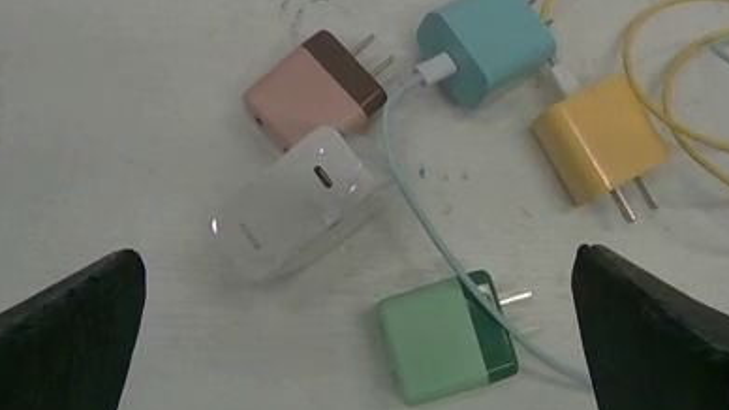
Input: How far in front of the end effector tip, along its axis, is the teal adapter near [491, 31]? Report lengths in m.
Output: 0.150m.
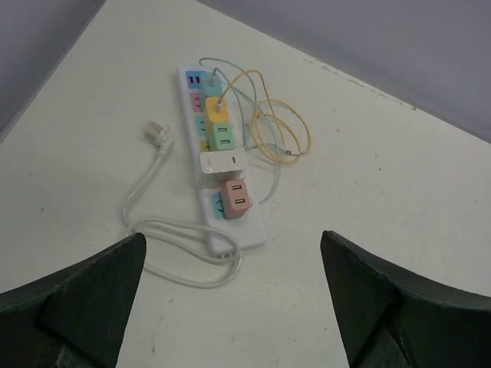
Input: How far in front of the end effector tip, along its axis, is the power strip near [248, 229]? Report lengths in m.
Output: 0.148m.
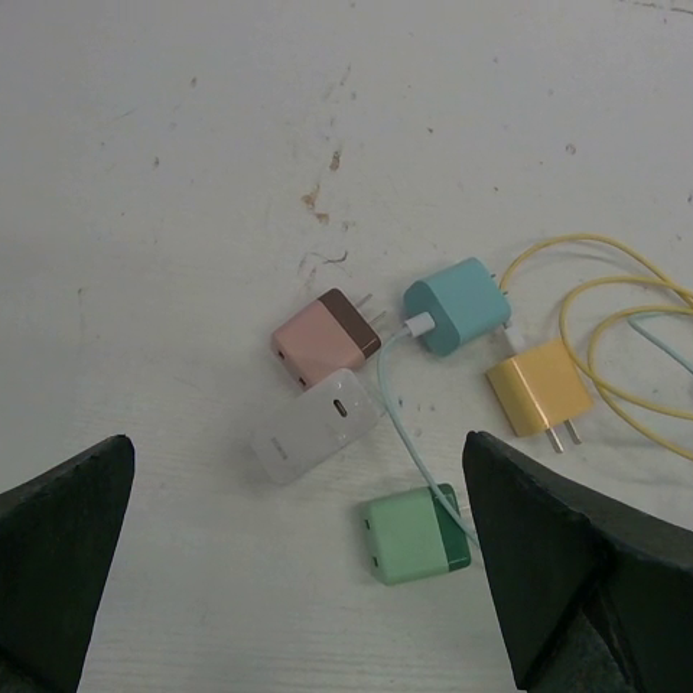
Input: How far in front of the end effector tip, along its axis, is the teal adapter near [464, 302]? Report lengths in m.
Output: 0.135m.
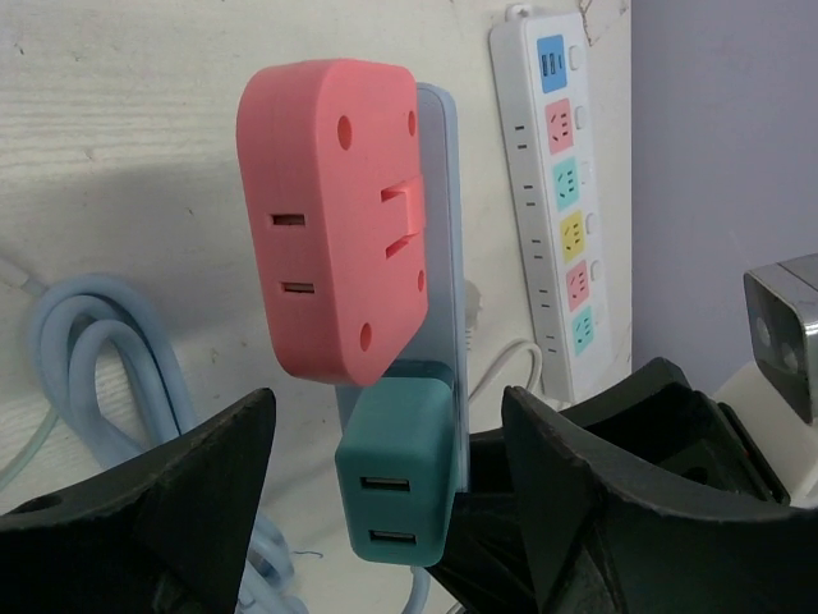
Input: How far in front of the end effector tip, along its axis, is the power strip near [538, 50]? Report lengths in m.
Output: 0.265m.
